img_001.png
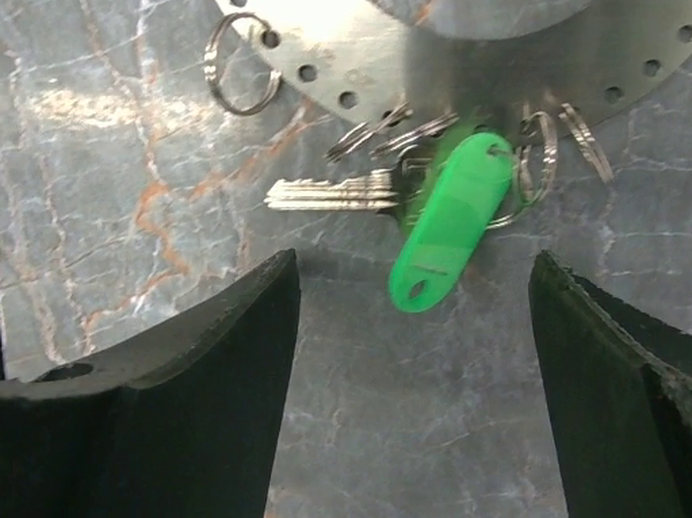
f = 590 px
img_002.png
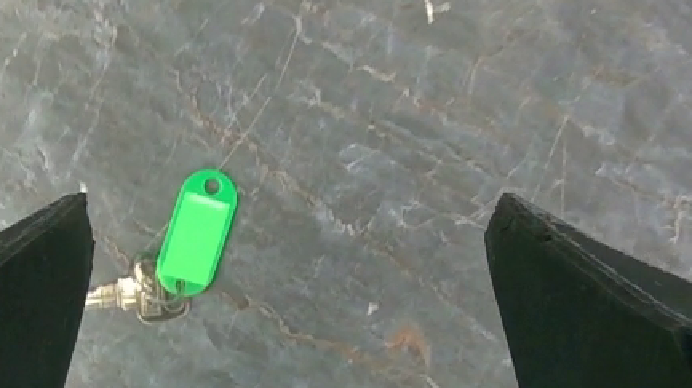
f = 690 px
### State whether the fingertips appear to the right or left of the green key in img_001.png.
left

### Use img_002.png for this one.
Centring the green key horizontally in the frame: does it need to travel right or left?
right

